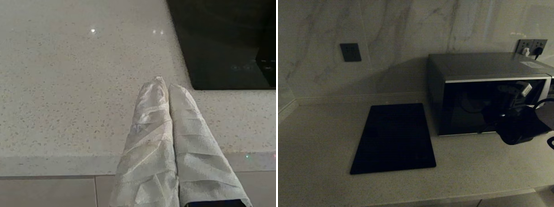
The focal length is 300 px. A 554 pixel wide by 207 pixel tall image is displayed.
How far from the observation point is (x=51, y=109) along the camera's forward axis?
1.201 feet

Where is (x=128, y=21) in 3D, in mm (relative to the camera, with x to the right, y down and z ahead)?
(-18, -149, 538)

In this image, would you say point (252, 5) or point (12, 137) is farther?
point (252, 5)

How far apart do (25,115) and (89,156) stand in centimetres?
10.2

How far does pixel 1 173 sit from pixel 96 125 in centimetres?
11.5

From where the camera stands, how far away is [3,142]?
12.85 inches

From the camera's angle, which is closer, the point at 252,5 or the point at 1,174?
the point at 1,174

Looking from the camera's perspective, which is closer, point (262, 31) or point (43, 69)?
point (43, 69)

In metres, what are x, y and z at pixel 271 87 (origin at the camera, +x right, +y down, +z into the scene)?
(0.186, -0.023, 0.413)

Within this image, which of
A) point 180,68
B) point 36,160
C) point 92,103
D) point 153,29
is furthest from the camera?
point 153,29

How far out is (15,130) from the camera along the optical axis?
13.38 inches

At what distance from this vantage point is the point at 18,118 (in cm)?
35.3

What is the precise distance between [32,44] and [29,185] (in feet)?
0.77

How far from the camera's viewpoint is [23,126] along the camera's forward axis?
0.34 meters

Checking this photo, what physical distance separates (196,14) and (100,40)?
0.20m

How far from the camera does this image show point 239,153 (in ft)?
1.09

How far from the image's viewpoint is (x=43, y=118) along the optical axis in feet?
1.16

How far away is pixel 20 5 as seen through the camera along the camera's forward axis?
1.841ft

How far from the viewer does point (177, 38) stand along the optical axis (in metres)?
0.50

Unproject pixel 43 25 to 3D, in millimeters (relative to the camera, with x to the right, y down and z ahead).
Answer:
(-165, -135, 512)

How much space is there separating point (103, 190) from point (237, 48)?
0.31m

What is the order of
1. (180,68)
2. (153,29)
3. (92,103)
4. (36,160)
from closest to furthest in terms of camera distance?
1. (36,160)
2. (92,103)
3. (180,68)
4. (153,29)

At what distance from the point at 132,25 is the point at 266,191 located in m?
0.34
